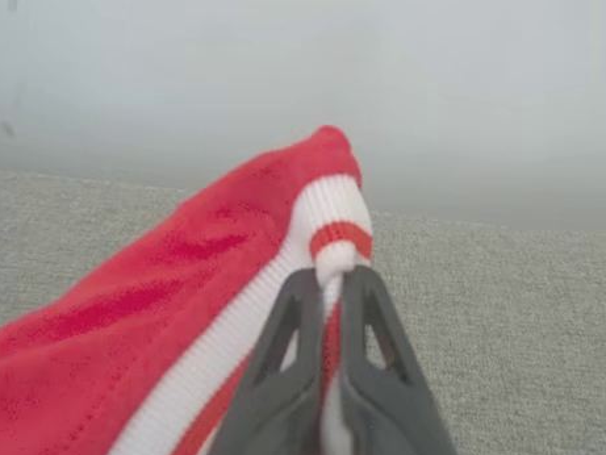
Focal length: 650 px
Query: Is it the spot at (x=405, y=229) or the spot at (x=246, y=20) that's farther from the camera?
Result: the spot at (x=246, y=20)
Query: How far do you reckon the spot at (x=405, y=229) is from the spot at (x=259, y=78)?
Result: ~0.169 m
Query: Tell me how far into the scene the spot at (x=551, y=397) sits, measured from the camera.
Result: ~0.175 m
